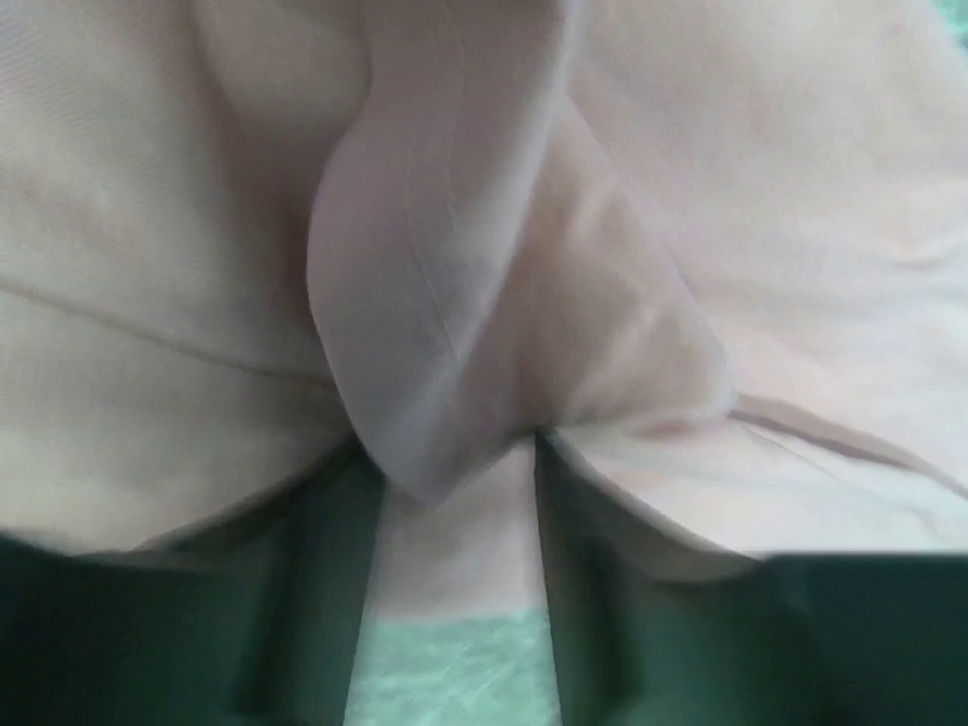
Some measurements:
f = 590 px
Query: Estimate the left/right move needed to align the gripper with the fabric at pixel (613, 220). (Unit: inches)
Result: Looks like 1.3 inches right.
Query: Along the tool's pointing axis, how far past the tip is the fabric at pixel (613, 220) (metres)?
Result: Roughly 0.022 metres ahead of the tips.
